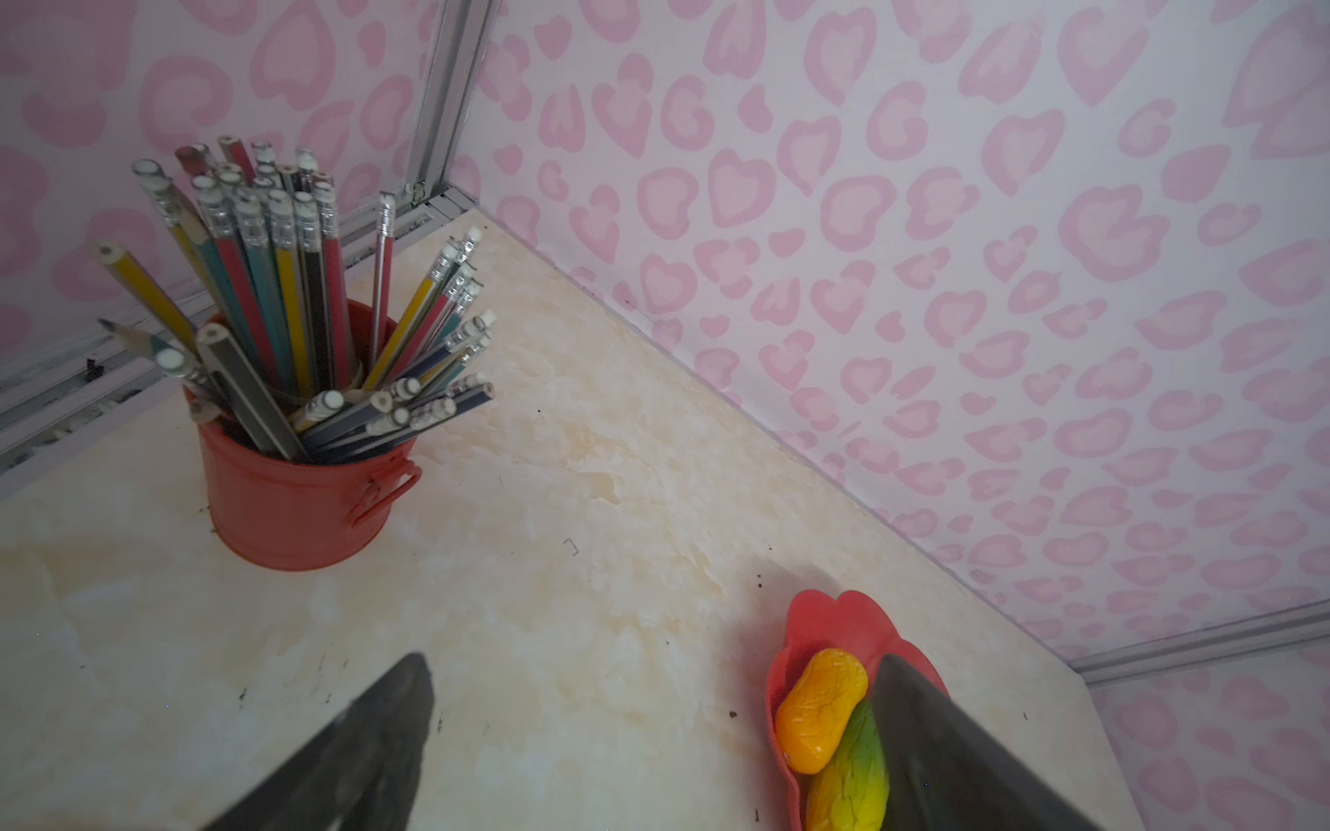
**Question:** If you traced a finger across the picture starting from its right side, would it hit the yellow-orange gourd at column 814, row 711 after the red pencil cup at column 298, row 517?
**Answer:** No.

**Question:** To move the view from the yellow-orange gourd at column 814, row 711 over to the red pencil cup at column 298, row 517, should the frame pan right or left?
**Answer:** Left.

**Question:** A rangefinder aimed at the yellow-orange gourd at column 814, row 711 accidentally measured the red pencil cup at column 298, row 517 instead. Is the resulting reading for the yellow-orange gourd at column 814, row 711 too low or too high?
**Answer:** Too low.

